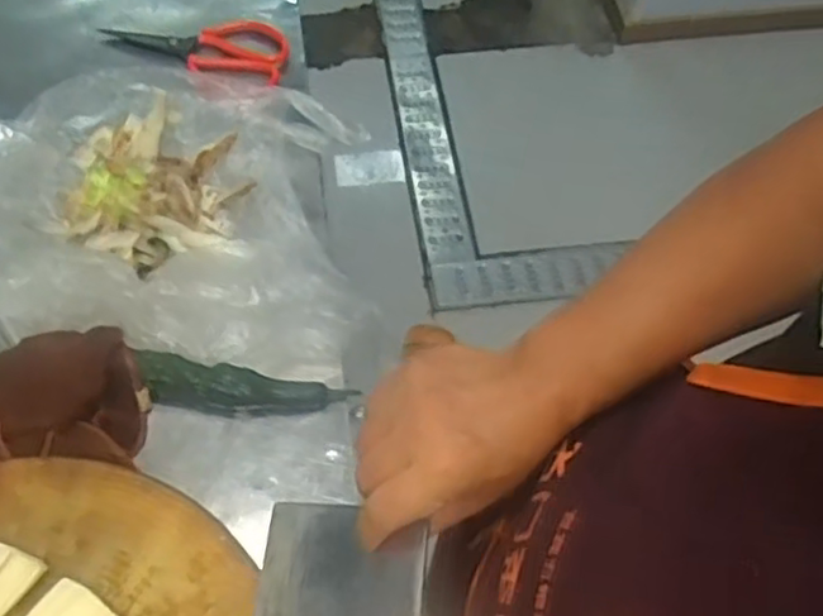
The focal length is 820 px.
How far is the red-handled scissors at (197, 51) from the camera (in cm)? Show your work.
Opposite edges: (100, 32), (288, 65)
Actual span across the line of sight ≈ 20.3 cm
Apparent span = √((288 - 100)² + (65 - 32)²) = 191 px
Distance from the camera = focal length · actual span / apparent span = 820 · 20.3 / 191 = 87.2 cm
